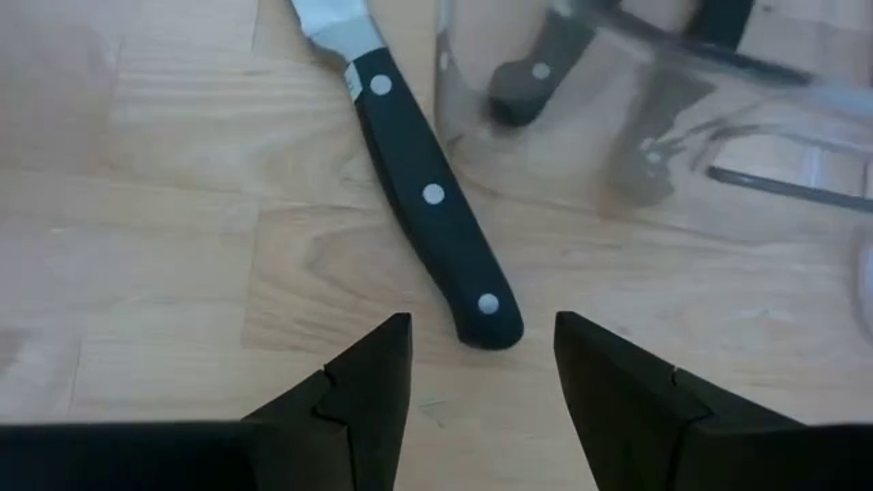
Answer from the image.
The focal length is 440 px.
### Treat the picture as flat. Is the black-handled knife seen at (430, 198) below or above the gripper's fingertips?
above

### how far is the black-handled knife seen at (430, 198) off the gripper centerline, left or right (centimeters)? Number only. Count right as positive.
-1.3

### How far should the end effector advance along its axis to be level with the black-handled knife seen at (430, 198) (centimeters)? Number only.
3.9

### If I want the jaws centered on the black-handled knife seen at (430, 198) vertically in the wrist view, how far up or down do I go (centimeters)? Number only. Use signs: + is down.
-2.3

